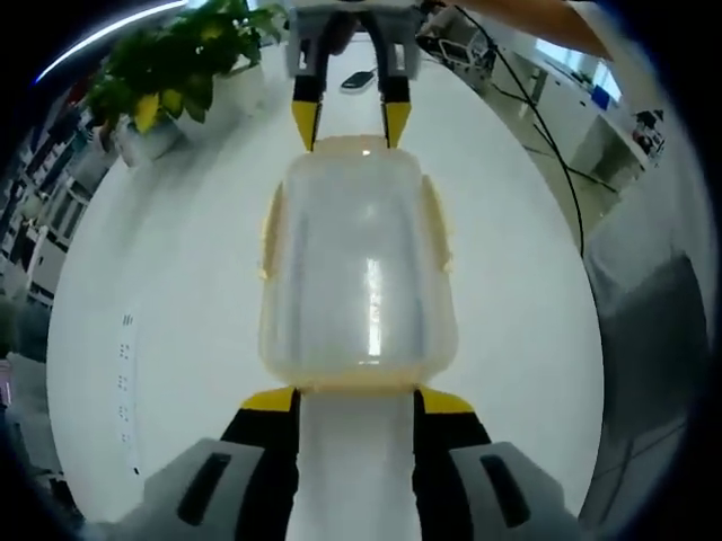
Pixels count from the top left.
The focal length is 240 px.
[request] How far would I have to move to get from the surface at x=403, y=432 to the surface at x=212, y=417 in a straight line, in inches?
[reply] About 6.8 inches.
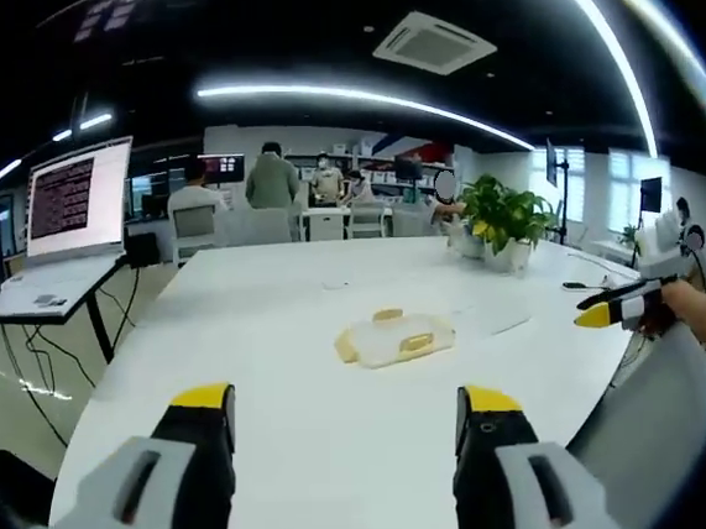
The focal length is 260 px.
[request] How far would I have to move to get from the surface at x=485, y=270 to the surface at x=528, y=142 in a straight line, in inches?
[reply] About 246.1 inches.
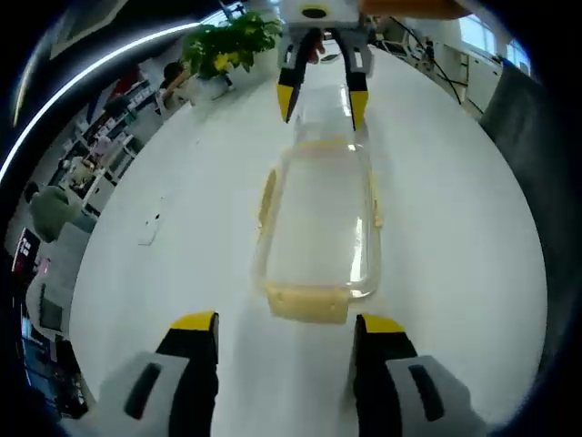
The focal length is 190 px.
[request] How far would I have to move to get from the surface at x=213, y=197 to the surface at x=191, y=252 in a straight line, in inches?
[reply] About 3.4 inches.
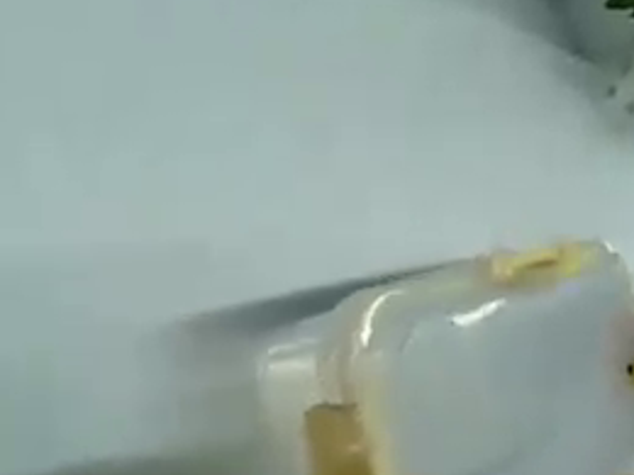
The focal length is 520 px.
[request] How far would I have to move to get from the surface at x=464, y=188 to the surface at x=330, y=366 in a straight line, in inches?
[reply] About 7.3 inches.
